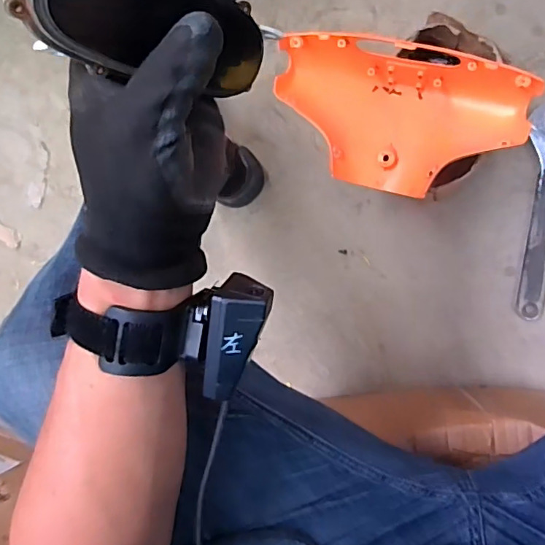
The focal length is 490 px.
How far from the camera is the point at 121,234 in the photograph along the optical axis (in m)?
0.241

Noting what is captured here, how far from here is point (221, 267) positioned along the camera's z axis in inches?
31.58

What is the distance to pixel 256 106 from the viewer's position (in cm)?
73.0

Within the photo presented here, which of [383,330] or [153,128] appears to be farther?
[383,330]

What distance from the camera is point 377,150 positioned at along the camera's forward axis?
594 millimetres

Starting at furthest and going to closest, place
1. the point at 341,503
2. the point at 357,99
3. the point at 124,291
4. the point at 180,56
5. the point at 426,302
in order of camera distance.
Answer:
the point at 426,302 > the point at 357,99 > the point at 341,503 > the point at 124,291 > the point at 180,56

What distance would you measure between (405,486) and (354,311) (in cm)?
35.6

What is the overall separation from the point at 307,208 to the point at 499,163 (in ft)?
0.952

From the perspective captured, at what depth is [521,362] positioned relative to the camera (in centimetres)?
69.1

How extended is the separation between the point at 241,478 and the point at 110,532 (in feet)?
0.354

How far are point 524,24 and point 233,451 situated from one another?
0.654 m

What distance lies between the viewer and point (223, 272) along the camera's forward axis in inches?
31.61

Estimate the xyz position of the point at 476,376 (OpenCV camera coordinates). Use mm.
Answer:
(307, 154, 718)

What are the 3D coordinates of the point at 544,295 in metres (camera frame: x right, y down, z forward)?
(0.394, 0.034, 0.669)

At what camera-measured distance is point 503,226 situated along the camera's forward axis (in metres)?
0.665

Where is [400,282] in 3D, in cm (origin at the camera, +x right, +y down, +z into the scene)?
(19.8, 1.5, 73.7)

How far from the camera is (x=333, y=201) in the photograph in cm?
72.5

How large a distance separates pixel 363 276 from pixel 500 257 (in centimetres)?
20.4

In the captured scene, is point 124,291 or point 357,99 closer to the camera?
point 124,291

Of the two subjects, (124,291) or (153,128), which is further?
(124,291)

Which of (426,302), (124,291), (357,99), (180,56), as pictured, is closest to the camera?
(180,56)

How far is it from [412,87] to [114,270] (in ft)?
1.595

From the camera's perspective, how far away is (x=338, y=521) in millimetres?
399
